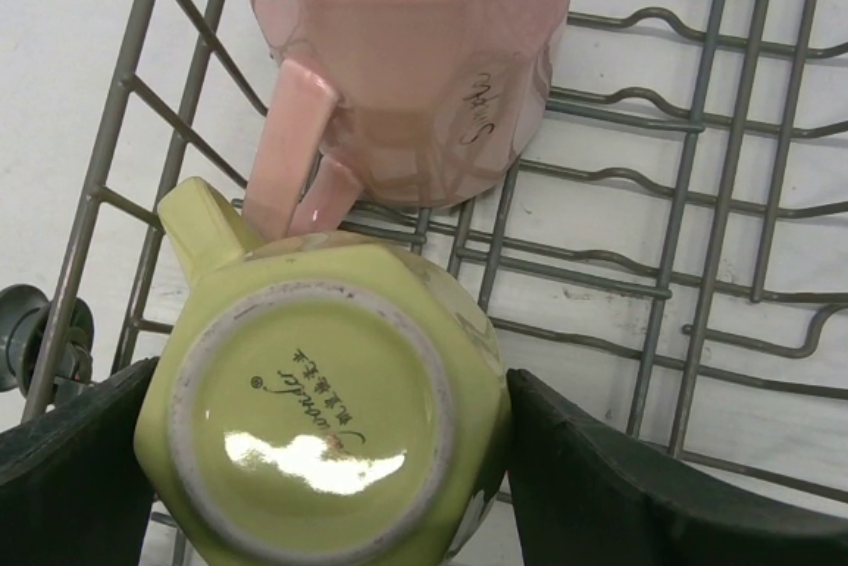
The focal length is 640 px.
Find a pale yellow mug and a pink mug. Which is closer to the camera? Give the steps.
Pale yellow mug: at (319, 453), depth ≈ 10.2 cm
Pink mug: at (406, 65), depth ≈ 12.8 cm
Comparison: 10.2 < 12.8
Closer: pale yellow mug
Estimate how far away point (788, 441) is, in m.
0.206
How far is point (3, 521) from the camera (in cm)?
7.6
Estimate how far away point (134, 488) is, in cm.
11.2
